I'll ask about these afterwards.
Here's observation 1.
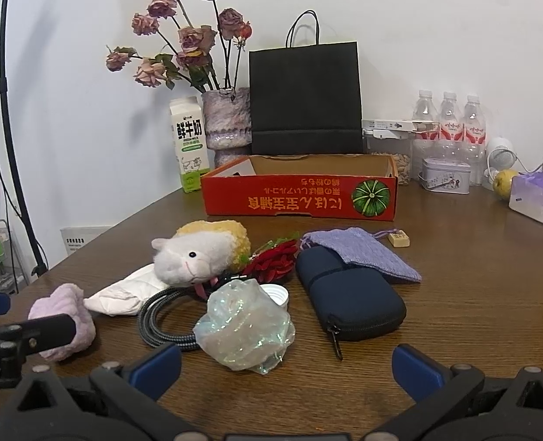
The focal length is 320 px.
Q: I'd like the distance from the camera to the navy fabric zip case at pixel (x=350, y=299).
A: It's roughly 0.250 meters from the lens.
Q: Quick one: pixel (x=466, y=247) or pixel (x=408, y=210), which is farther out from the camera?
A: It would be pixel (x=408, y=210).
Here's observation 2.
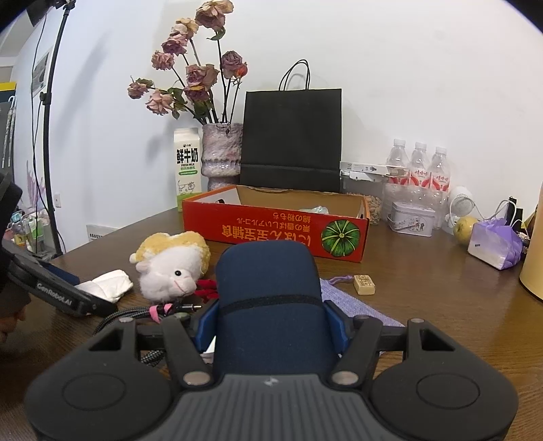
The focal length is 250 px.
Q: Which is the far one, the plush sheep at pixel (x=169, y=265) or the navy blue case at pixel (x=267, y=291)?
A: The plush sheep is further.
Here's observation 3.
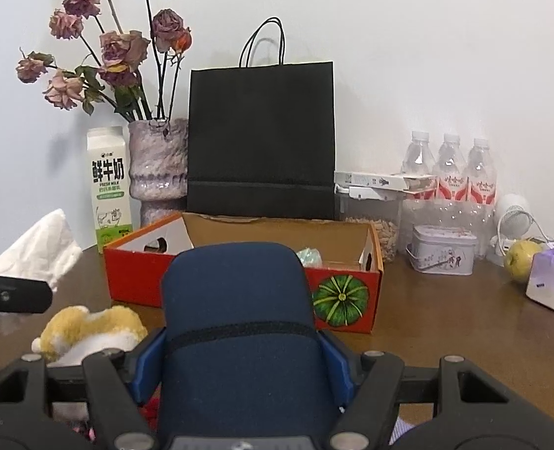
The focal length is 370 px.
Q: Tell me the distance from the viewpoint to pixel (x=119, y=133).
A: I'd estimate 0.627 meters.
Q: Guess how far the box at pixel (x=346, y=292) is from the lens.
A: Its depth is about 0.359 meters.
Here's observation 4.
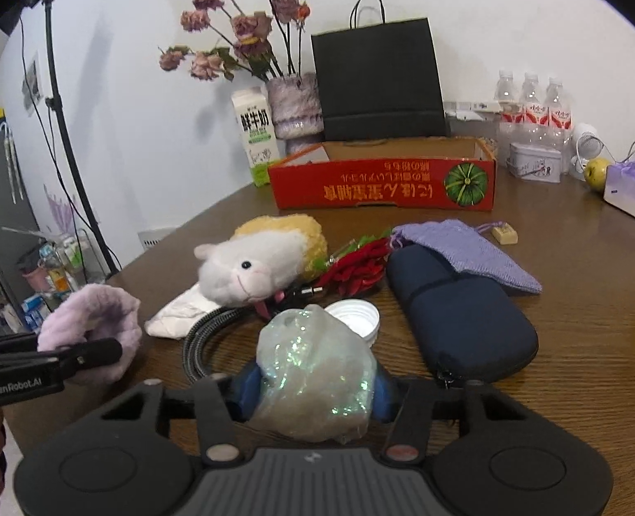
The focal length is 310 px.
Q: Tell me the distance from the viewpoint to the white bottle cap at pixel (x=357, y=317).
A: Maybe 0.196 meters.
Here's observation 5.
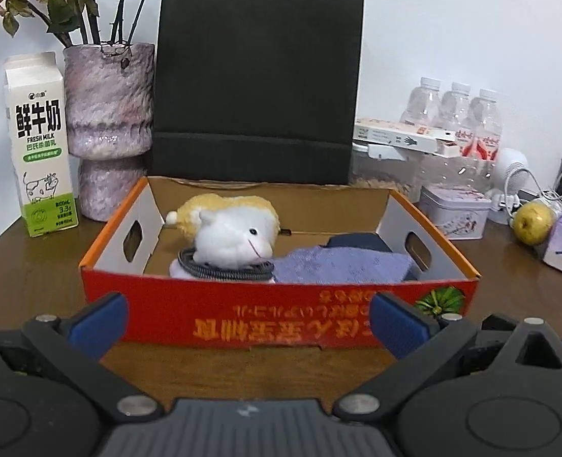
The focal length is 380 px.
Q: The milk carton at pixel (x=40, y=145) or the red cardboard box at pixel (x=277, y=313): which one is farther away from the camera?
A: The milk carton, by depth.
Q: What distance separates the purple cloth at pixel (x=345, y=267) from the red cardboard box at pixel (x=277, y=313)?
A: roughly 0.126 meters
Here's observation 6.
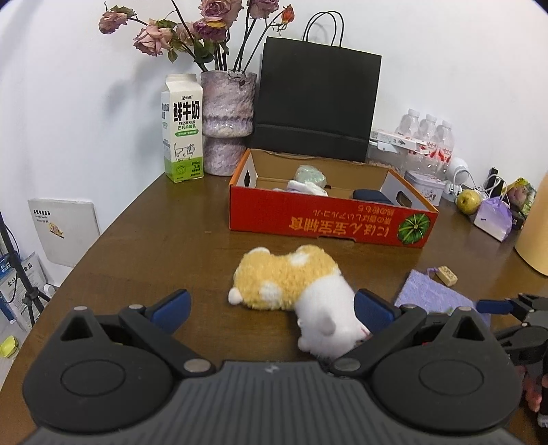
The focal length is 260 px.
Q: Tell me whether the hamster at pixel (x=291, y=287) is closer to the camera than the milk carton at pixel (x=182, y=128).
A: yep
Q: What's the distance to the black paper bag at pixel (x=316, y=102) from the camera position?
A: Around 0.486 meters.
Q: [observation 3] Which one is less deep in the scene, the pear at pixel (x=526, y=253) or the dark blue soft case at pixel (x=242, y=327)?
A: Closer: the dark blue soft case
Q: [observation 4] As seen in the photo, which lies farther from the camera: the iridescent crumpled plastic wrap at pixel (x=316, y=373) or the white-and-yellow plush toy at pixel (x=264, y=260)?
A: My answer is the white-and-yellow plush toy.
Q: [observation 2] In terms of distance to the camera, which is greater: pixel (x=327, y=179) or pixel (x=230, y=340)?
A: That's pixel (x=327, y=179).
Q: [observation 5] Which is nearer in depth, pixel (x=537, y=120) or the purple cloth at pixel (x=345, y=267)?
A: The purple cloth at pixel (x=345, y=267) is nearer.
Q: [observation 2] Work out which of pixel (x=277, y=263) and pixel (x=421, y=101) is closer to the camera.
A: I'd say pixel (x=277, y=263).
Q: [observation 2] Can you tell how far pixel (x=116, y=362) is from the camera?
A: Somewhere near 0.054 meters.
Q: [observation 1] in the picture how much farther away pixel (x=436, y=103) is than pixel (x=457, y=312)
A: It's 0.433 meters farther away.
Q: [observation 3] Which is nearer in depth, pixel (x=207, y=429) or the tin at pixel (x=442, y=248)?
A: Pixel (x=207, y=429) is in front.
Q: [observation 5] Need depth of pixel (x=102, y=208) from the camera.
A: It's roughly 0.470 meters from the lens.
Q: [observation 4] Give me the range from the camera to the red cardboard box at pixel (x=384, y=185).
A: It's about 0.397 meters away.
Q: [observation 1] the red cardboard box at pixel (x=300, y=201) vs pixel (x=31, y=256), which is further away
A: Looks like pixel (x=31, y=256).
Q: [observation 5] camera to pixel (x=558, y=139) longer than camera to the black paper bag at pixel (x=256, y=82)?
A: yep
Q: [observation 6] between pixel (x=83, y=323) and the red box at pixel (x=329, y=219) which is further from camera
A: the red box at pixel (x=329, y=219)
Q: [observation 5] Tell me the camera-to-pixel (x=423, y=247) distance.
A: It's about 0.395 meters away.
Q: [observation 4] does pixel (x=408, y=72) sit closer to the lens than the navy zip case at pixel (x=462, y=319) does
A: nope
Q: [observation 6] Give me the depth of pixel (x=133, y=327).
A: The depth is 0.074 meters.
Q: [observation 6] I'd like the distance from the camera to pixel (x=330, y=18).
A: Around 0.465 meters.
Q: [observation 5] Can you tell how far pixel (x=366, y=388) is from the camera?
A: Roughly 0.069 meters from the viewpoint.
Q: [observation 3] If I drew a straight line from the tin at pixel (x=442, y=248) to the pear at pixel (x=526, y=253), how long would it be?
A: Estimated: 0.143 meters.
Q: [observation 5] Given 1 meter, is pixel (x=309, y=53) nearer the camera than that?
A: yep
